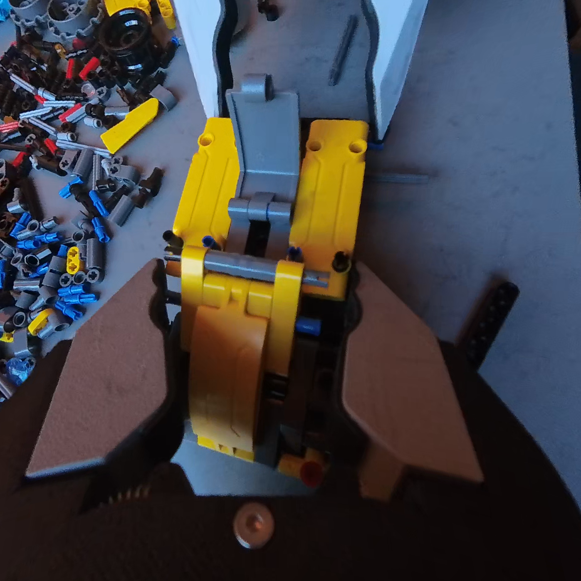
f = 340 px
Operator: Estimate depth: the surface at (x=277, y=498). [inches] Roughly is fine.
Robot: 2 in
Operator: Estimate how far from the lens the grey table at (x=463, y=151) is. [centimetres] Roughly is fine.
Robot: 17 cm
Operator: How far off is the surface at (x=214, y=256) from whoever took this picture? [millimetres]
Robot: 106 mm
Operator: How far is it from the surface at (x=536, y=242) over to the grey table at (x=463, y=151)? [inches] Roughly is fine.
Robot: 2 in
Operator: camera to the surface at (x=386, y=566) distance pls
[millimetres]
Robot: 47 mm
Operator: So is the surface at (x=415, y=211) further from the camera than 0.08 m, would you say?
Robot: yes
